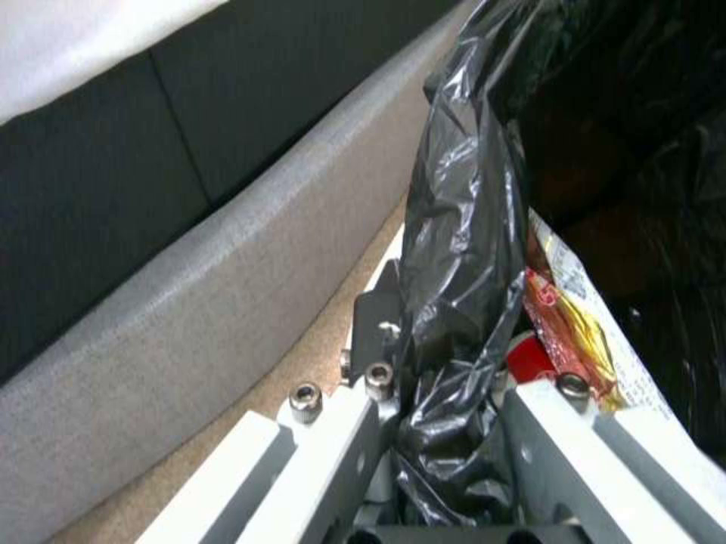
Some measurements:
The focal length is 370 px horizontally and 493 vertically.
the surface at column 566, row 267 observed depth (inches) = 7.5
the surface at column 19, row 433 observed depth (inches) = 12.3
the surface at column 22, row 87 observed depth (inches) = 8.7
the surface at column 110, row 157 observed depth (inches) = 11.2
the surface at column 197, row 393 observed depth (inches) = 16.3
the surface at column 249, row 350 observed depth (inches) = 17.2
